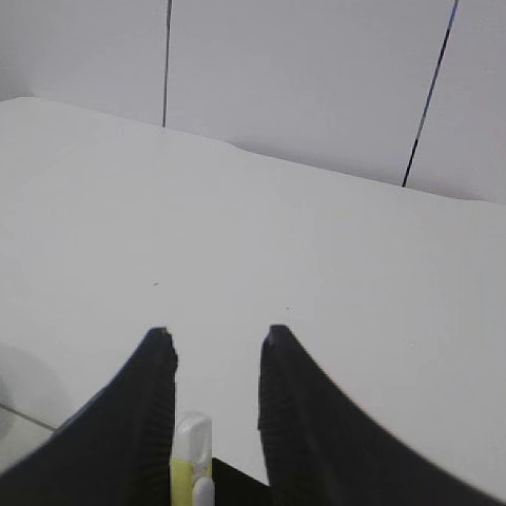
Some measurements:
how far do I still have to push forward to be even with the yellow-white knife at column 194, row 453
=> about 2.6 cm
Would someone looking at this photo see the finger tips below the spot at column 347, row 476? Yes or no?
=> no
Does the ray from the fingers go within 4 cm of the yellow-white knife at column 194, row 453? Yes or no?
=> no
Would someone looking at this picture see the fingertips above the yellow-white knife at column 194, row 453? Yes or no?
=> yes
